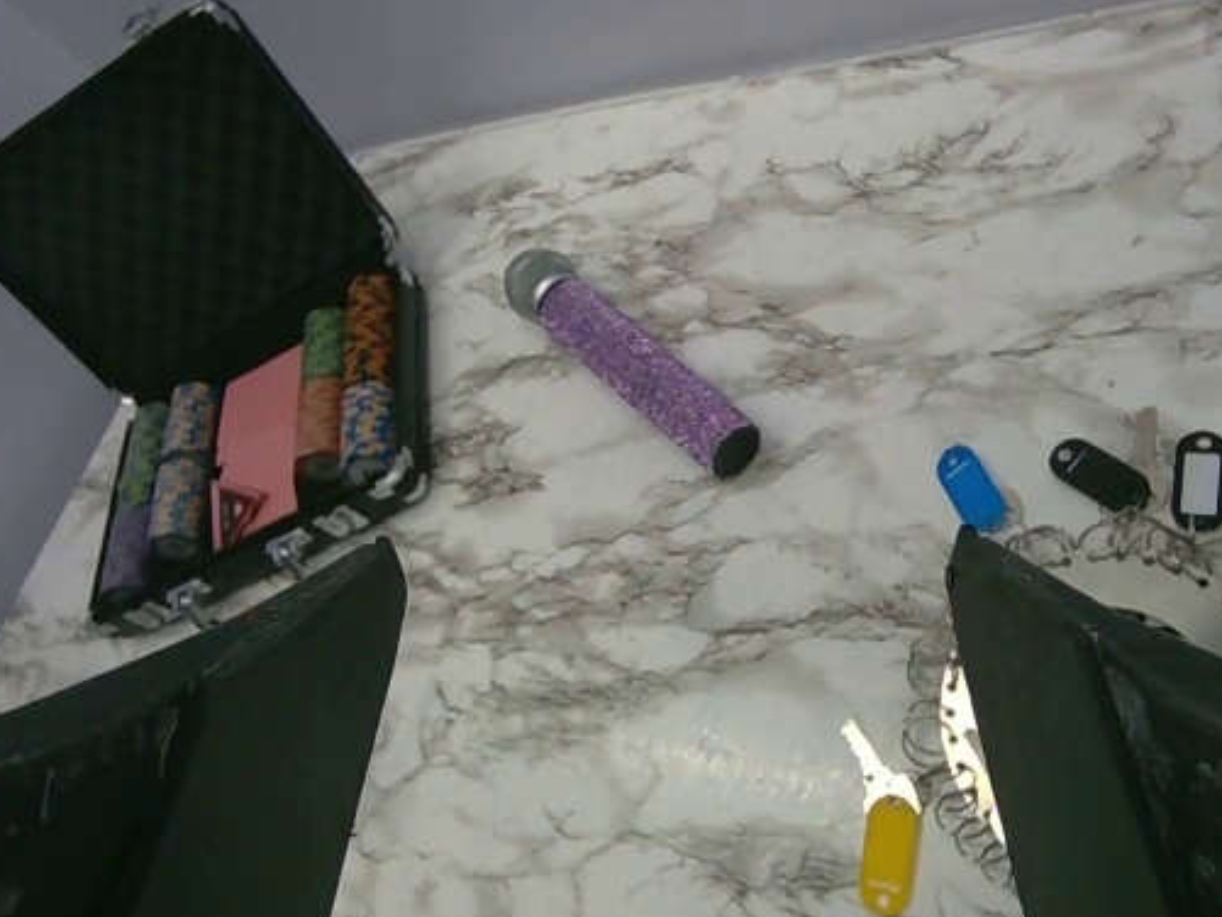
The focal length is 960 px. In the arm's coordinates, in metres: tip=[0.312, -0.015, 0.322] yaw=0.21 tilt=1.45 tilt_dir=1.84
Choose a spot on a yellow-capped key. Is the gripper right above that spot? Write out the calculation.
Yellow-capped key: pixel (893, 815)
Going straight down, the gripper lands at: (1036, 849)
Gap right in the image ≈ -0.057 m
Gap up in the image ≈ 0.018 m
Image right, in the arm's axes = (cos(yaw), sin(yaw)) = (cos(0.21), sin(0.21)) = (0.978, 0.208)
Image up, in the arm's axes = (-sin(yaw), cos(yaw)) = (-0.208, 0.978)
Move = gap right · image right + gap up · image up = -0.057 · (0.978, 0.208) + 0.018 · (-0.208, 0.978) = (-0.059, 0.006) m
Goal = tip + move = (0.312, -0.015) + (-0.059, 0.006) = (0.253, -0.009) m
Length of the move = √((-0.059)² + 0.006²) = 0.059 m
Lined up (within 0.02 m)? 0.059 ≥ 0.02, so no
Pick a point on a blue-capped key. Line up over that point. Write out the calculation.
Blue-capped key: pixel (976, 498)
Going straight down, the gripper lands at: (1036, 849)
Gap right in the image ≈ 0.001 m
Gap up in the image ≈ 0.156 m
Image right, in the arm's axes = (cos(yaw), sin(yaw)) = (cos(0.21), sin(0.21)) = (0.978, 0.208)
Image up, in the arm's axes = (-sin(yaw), cos(yaw)) = (-0.208, 0.978)
Move = gap right · image right + gap up · image up = 0.001 · (0.978, 0.208) + 0.156 · (-0.208, 0.978) = (-0.031, 0.153) m
Goal = tip + move = (0.312, -0.015) + (-0.031, 0.153) = (0.281, 0.138) m
Length of the move = √((-0.031)² + 0.153²) = 0.156 m
Lined up before the move (within 0.02 m)? 0.156 ≥ 0.02, so no
